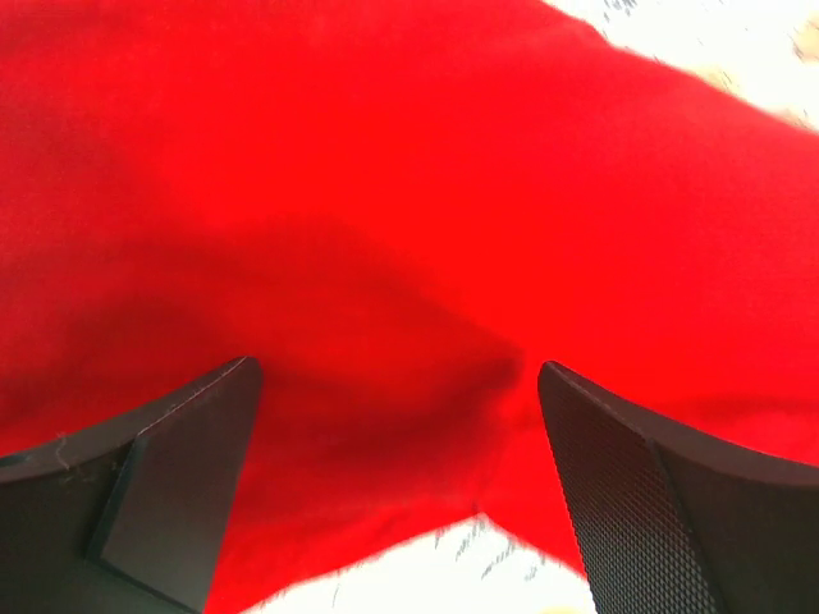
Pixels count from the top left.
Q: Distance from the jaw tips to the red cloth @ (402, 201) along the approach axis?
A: 0.046 meters along the approach axis.
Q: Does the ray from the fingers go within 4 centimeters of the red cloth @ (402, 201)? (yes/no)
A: Yes.
